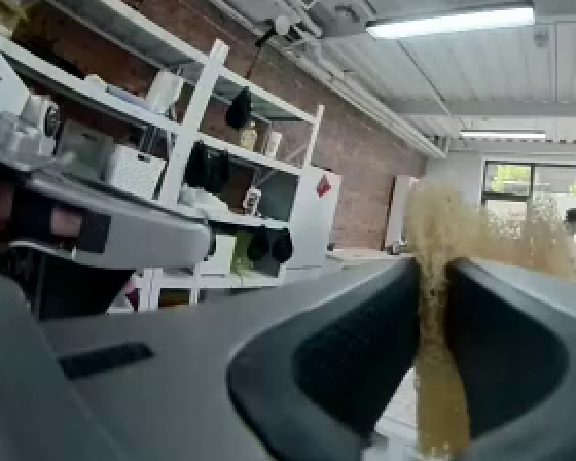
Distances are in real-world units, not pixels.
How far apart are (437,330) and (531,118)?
12.768 ft

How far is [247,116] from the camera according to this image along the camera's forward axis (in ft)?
6.42

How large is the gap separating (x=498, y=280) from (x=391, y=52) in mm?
3219

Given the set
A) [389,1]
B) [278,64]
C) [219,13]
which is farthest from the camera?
[278,64]

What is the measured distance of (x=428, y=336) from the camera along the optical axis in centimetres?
11.4

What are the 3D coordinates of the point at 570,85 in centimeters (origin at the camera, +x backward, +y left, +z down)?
(-195.5, -278.2, -130.2)

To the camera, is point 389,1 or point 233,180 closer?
point 389,1

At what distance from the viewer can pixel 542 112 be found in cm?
249.8

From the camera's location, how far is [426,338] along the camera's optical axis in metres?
0.12

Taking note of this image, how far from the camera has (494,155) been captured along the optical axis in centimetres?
433.6

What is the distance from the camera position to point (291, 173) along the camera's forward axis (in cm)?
254.6

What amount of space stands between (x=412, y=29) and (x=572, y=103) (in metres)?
2.44

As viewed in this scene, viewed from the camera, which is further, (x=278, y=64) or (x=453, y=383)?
(x=278, y=64)

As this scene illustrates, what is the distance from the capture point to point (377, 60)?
9.573ft

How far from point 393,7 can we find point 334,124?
167.9 centimetres

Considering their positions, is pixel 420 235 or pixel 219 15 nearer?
pixel 420 235

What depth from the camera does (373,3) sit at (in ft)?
6.45

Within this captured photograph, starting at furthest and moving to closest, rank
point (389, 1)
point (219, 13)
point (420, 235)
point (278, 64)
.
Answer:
point (278, 64) > point (219, 13) > point (389, 1) > point (420, 235)

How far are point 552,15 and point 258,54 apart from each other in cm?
246.4

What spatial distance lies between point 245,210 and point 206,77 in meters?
0.90

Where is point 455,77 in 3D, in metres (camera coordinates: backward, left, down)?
(-2.697, -1.731, -1.606)

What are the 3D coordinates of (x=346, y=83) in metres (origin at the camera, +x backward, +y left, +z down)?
(-2.874, -0.508, -1.447)

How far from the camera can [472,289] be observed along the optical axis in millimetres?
91
